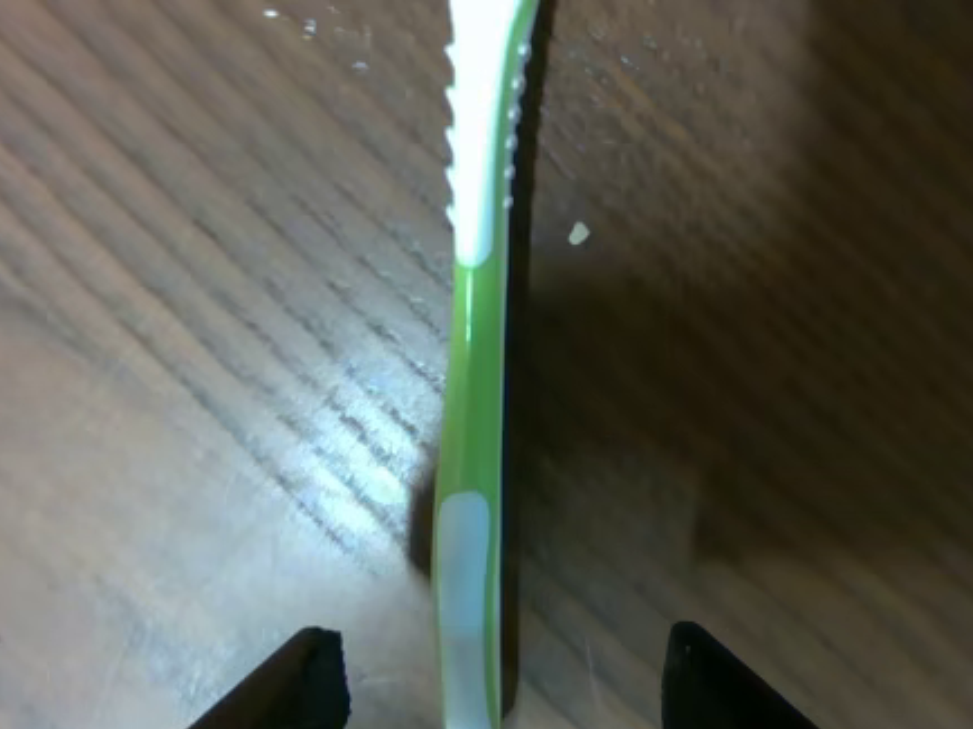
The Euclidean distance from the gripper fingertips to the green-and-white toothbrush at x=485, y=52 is 0.078 m.
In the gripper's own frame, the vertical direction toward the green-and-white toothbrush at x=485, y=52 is up.
